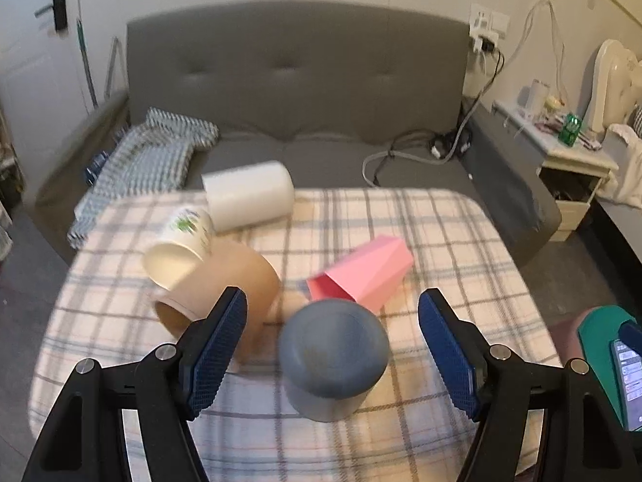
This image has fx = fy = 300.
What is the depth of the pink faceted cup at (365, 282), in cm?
27.6
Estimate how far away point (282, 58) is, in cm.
80.1
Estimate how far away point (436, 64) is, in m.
0.818
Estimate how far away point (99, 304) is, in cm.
25.3
